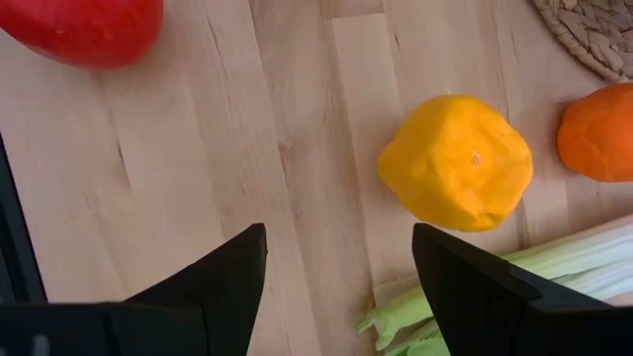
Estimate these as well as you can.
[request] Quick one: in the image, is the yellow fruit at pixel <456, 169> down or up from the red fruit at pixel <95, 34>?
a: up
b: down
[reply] b
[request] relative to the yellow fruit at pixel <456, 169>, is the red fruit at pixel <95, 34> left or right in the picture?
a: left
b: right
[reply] a
